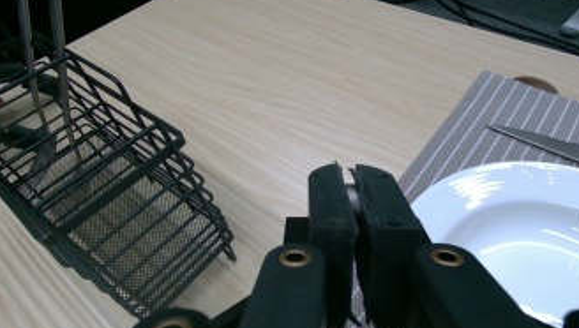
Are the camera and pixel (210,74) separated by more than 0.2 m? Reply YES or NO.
YES
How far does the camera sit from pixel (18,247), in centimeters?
around 33.6 cm
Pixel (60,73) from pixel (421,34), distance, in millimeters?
around 388 mm
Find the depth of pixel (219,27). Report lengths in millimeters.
around 540 mm
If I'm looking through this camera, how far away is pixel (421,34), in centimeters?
around 46.5 cm
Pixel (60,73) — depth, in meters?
around 0.245 m
